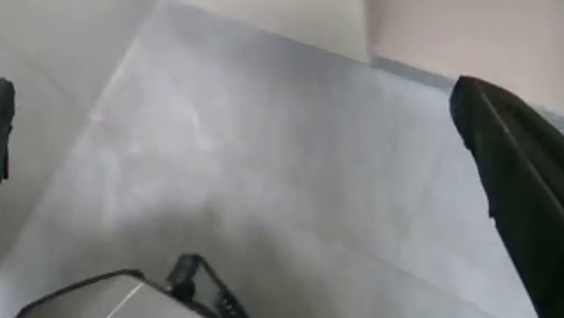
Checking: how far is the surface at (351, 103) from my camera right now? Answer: 0.918 m.
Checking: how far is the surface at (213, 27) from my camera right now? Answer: 0.992 m.
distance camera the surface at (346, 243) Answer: 0.862 m.
